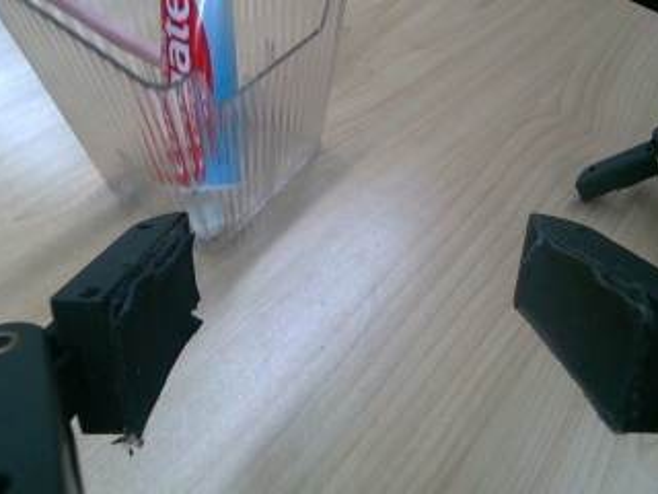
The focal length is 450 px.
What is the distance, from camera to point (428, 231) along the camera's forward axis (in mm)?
242

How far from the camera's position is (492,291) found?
0.741 ft

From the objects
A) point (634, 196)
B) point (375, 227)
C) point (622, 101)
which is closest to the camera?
point (375, 227)

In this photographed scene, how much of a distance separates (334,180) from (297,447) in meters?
0.142

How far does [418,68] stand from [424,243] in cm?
14.7

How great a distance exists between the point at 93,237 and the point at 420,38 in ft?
0.874

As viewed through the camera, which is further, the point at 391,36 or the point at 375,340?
the point at 391,36

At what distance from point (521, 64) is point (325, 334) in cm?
25.7

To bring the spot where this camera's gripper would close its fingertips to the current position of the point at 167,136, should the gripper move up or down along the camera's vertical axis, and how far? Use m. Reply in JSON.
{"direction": "up", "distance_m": 0.039}

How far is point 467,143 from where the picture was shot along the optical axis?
280 millimetres

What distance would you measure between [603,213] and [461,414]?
154mm

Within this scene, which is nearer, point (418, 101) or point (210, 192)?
point (210, 192)

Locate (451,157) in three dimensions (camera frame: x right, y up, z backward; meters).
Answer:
(0.075, 0.055, -0.272)

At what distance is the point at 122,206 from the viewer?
23.4cm

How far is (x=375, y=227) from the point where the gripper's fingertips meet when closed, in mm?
130

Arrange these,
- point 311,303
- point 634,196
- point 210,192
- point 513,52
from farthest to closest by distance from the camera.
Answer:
point 513,52 > point 634,196 > point 311,303 > point 210,192

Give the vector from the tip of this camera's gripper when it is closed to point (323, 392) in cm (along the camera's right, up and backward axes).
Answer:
(-1.2, -6.1, -8.2)

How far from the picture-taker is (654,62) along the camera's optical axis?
13.50 inches

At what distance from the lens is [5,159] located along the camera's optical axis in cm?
24.5

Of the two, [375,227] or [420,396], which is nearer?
[420,396]

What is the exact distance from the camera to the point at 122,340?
7.3cm

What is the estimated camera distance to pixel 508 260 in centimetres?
23.7

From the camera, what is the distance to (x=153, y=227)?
95 mm

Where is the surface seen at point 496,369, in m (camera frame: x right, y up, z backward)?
(0.077, -0.056, -0.204)

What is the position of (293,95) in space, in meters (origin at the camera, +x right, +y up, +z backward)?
(-0.016, 0.067, -0.199)

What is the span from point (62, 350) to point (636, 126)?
0.356 metres

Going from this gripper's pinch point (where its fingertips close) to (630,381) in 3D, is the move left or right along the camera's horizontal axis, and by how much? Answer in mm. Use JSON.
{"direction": "right", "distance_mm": 39}
